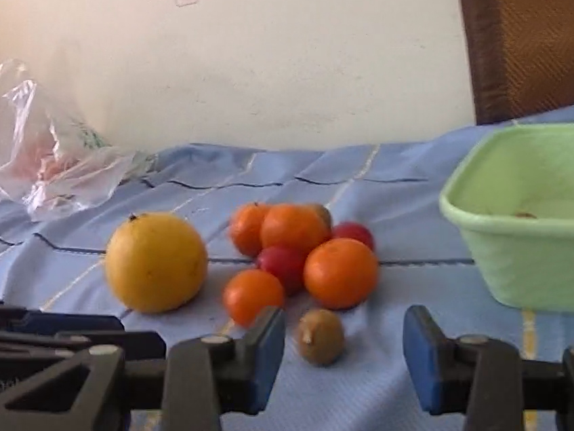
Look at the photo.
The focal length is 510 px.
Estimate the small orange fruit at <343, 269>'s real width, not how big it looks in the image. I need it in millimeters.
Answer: 37 millimeters
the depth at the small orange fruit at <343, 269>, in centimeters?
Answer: 25 centimeters
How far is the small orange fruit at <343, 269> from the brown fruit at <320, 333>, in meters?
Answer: 0.04 meters
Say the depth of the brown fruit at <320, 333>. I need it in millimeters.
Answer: 212 millimeters
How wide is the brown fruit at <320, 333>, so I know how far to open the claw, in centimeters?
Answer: 2 centimeters
